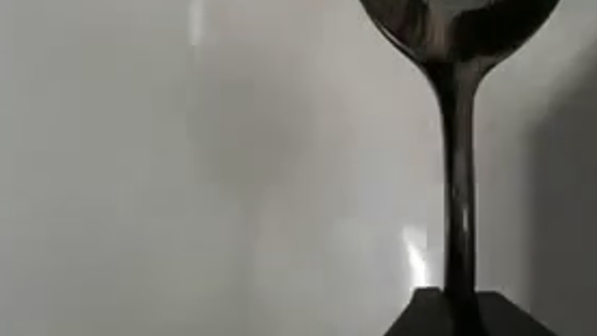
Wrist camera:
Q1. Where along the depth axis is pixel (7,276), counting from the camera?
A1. Pixel (7,276) is at a depth of 21.9 cm.

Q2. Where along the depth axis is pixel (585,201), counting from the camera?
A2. Pixel (585,201) is at a depth of 23.3 cm.

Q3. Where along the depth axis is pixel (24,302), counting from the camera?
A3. Pixel (24,302) is at a depth of 21.8 cm.

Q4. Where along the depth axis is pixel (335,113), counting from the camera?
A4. Pixel (335,113) is at a depth of 23.5 cm.

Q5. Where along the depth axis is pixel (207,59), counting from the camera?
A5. Pixel (207,59) is at a depth of 23.5 cm.

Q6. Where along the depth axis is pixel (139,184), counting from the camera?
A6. Pixel (139,184) is at a depth of 22.7 cm.

